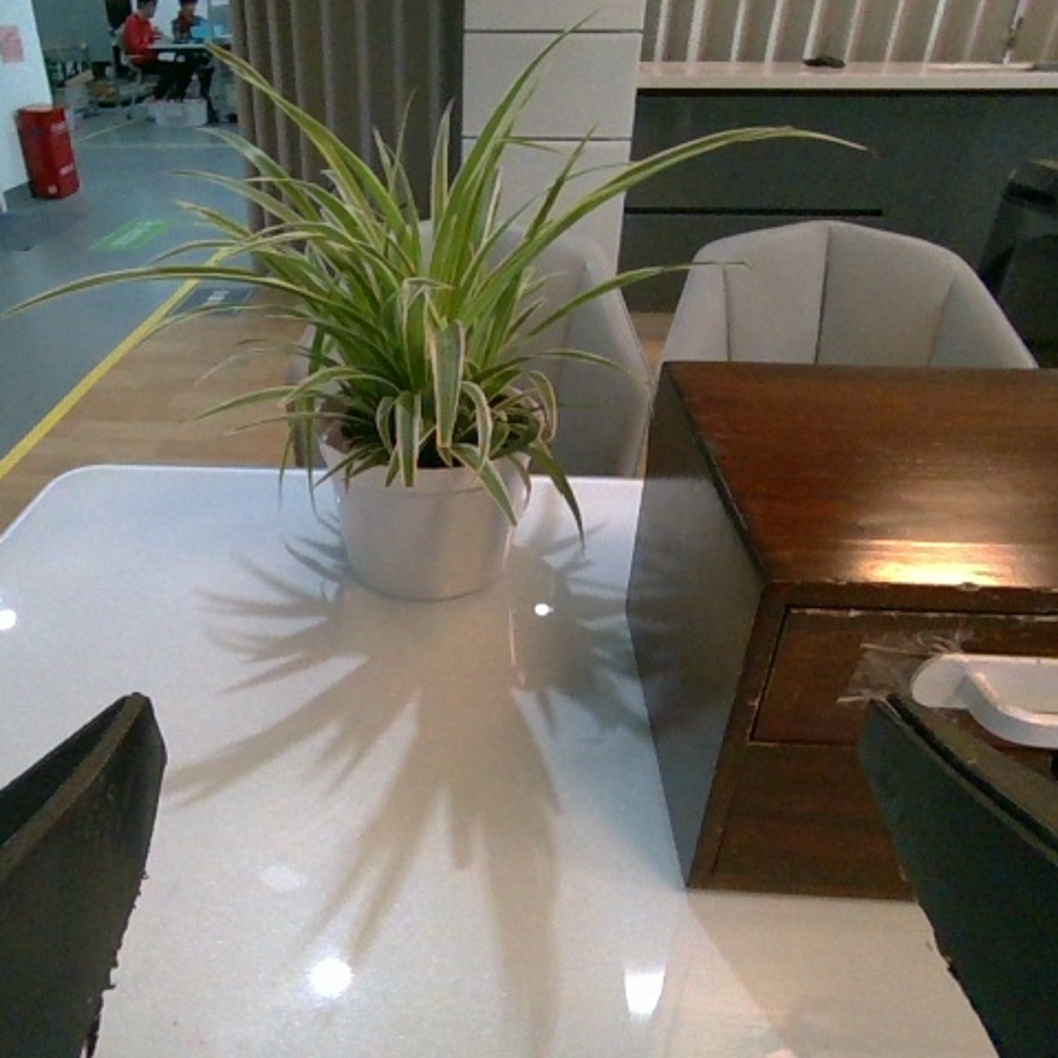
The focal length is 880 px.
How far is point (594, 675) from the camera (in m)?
0.645
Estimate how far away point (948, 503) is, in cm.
43.2
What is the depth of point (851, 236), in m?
1.111
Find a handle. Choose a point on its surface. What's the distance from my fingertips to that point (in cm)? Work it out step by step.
Where the fingertips would meet: at (499, 727), depth ≈ 10.2 cm
Handle: at (1030, 697), depth ≈ 36.5 cm
Ahead = object depth - fingertip depth = 36.5 - 10.2 = 26.3 cm
Right of the fingertips ≈ 24.6 cm
Down from the fingertips ≈ 4.4 cm
Distance = √(ahead² + right² + down²) = √(26.3² + 24.6² + 4.4²) = 36.3 cm
